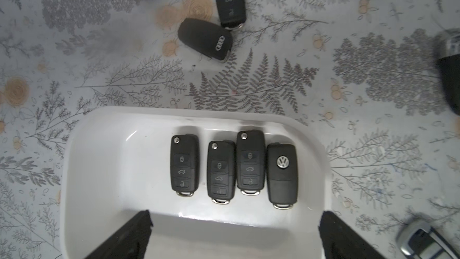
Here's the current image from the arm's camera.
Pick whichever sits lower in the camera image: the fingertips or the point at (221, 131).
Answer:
The fingertips
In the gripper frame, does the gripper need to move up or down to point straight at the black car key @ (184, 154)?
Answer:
Down
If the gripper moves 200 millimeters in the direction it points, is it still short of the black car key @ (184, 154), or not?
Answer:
No
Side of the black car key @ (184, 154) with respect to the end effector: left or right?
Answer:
Left
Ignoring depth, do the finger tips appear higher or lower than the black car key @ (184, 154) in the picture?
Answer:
Lower
